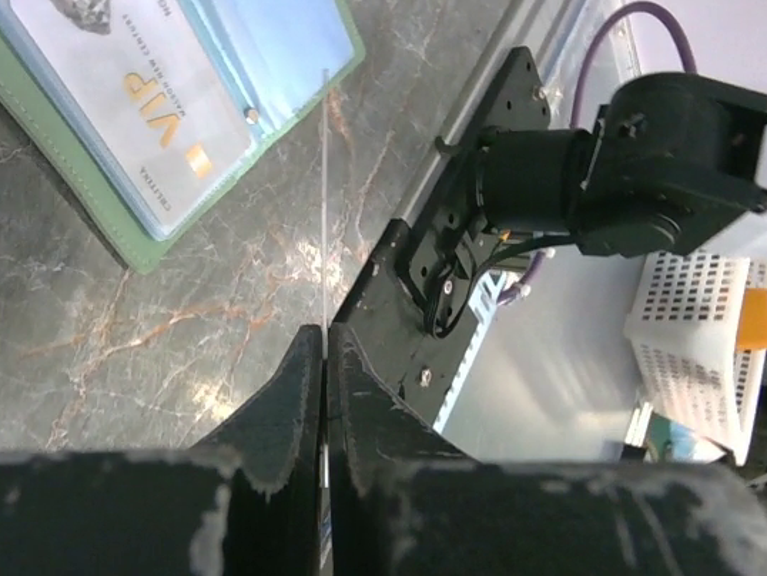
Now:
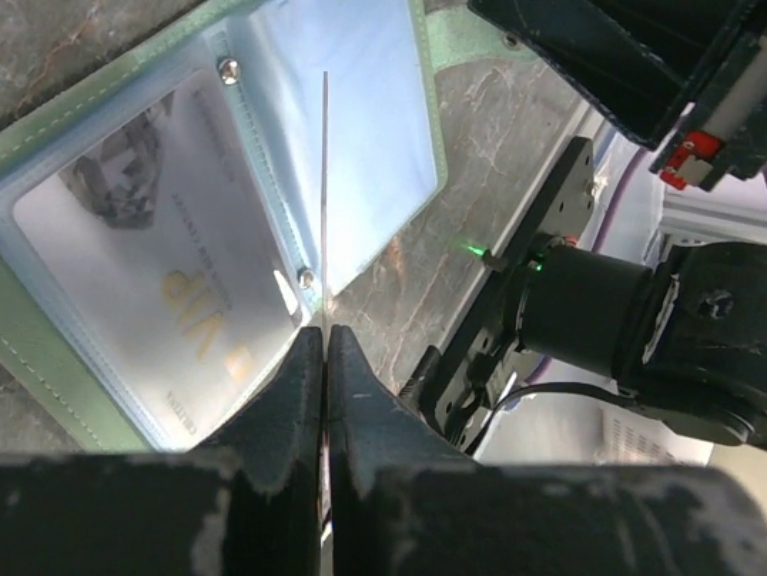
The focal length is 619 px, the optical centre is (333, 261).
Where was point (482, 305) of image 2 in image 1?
[443, 187]
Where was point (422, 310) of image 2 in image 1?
[378, 177]
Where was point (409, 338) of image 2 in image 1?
[370, 201]
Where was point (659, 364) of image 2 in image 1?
[594, 188]
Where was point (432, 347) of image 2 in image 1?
[399, 219]
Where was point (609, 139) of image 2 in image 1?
[556, 54]
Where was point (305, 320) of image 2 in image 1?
[256, 147]
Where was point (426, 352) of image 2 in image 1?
[392, 222]
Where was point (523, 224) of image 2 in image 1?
[473, 120]
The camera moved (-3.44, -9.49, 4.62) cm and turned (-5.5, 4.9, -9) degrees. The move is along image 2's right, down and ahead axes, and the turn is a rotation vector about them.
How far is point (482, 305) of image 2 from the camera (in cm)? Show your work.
Match in image 1: (443, 187)
Lens distortion: small
With the camera's turn undone = (443, 187) rotated by (5.5, -4.9, 9) degrees = (405, 142)
Parallax in y = 142 - 305 = -163 px
Pixels from centre = 142 - 261 = -119 px
Depth = (focal length × move down - pixels from centre × move ahead) / parallax = (619 × (-9.49) - (-119) × 4.62) / (-163) = (-5874.31 - (-549.78)) / (-163) = -5324.53 / (-163) = 32.7 cm
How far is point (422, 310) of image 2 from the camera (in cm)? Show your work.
Match in image 1: (378, 177)
Lens distortion: small
With the camera's turn undone = (378, 177) rotated by (5.5, -4.9, 9) degrees = (343, 120)
Parallax in y = 120 - 310 = -190 px
Pixels from centre = 120 - 261 = -141 px
Depth = (focal length × move down - pixels from centre × move ahead) / parallax = (619 × (-9.49) - (-141) × 4.62) / (-190) = (-5874.31 - (-651.42)) / (-190) = -5222.89 / (-190) = 27.5 cm
